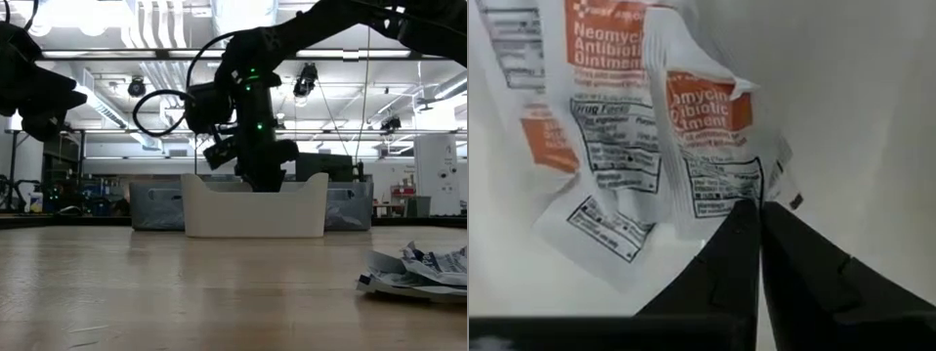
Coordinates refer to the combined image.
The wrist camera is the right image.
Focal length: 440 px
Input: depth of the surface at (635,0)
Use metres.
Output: 0.088m.
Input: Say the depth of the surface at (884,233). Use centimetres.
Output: 13.4cm.
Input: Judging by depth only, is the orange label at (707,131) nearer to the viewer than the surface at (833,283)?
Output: No.
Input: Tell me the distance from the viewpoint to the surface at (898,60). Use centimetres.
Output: 10.8cm.
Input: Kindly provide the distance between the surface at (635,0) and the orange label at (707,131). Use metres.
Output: 0.033m.
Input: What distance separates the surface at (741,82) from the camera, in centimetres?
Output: 9.8cm.
